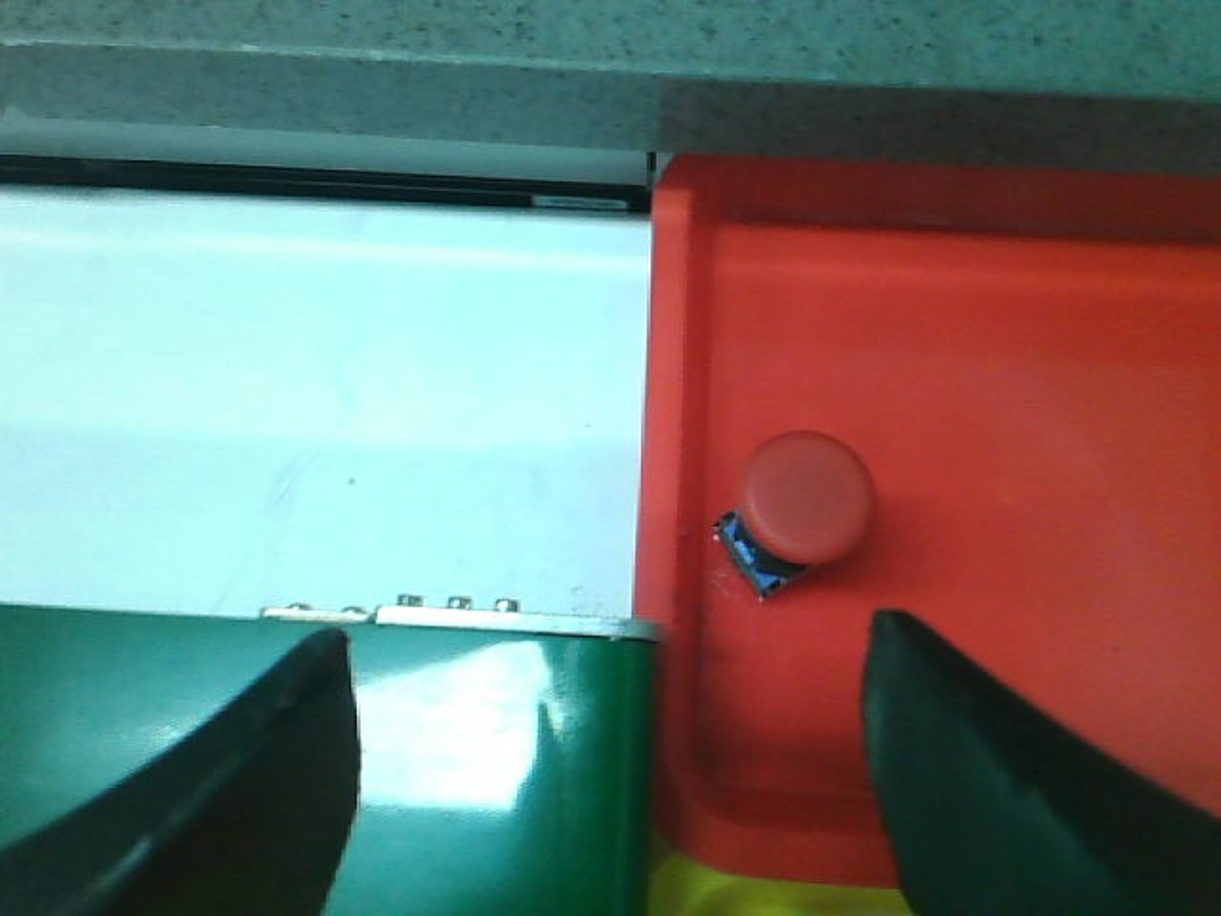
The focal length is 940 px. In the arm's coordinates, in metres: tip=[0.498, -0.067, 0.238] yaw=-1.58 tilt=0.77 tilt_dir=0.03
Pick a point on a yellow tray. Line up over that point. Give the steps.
Yellow tray: pixel (764, 890)
Spot straight below the gripper: (651, 772)
Error right in the image ≈ 0.030 m
Error up in the image ≈ -0.030 m
Image right, in the arm's axes = (cos(yaw), sin(yaw)) = (cos(-1.58), sin(-1.58)) = (-0.009, -1.000)
Image up, in the arm's axes = (-sin(yaw), cos(yaw)) = (1.000, -0.009)
Move = error right × image right + error up × image up = 0.030 × (-0.009, -1.000) + (-0.030) × (1.000, -0.009) = (-0.030, -0.030) m
Target = tip + move = (0.498, -0.067) + (-0.030, -0.030) = (0.468, -0.097) m
Length of the move = √((-0.030)² + (-0.030)²) = 0.042 m
Already lined up (within 0.02 m)? 0.042 ≥ 0.02, so no
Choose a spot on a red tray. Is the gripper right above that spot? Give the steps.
Red tray: pixel (1031, 382)
Spot straight below the gripper: (651, 772)
Error right in the image ≈ 0.146 m
Error up in the image ≈ 0.137 m
Image right, in the arm's axes = (cos(yaw), sin(yaw)) = (cos(-1.58), sin(-1.58)) = (-0.009, -1.000)
Image up, in the arm's axes = (-sin(yaw), cos(yaw)) = (1.000, -0.009)
Move = error right × image right + error up × image up = 0.146 × (-0.009, -1.000) + 0.137 × (1.000, -0.009) = (0.136, -0.147) m
Target = tip + move = (0.498, -0.067) + (0.136, -0.147) = (0.634, -0.214) m
Length of the move = √(0.136² + (-0.147)²) = 0.200 m
Lined up (within 0.02 m)? 0.200 ≥ 0.02, so no
